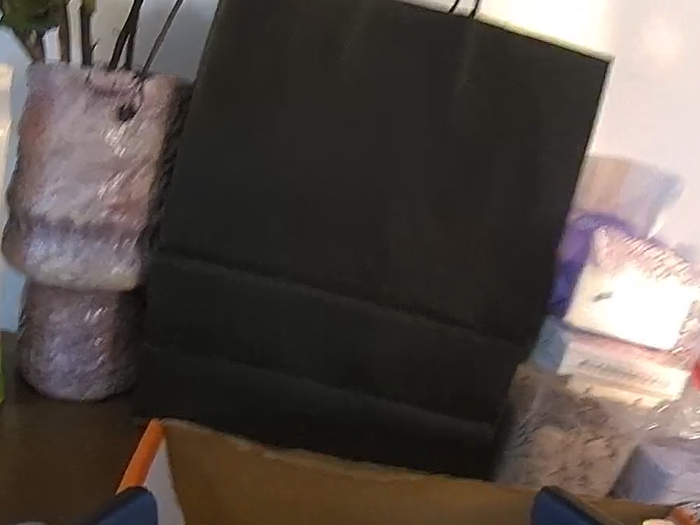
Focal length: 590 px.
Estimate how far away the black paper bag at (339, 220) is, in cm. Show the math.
True span ≈ 25.3 cm
Endpoints: (171, 180), (552, 272)
Span in pixels = √((552 - 171)² + (272 - 180)²) = 392 px
Distance from the camera = focal length × true span / span in pixels = 590 × 25.3 / 392 = 38.1 cm
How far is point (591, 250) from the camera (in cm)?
33.9
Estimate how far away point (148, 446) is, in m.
0.265
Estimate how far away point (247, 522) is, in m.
0.316
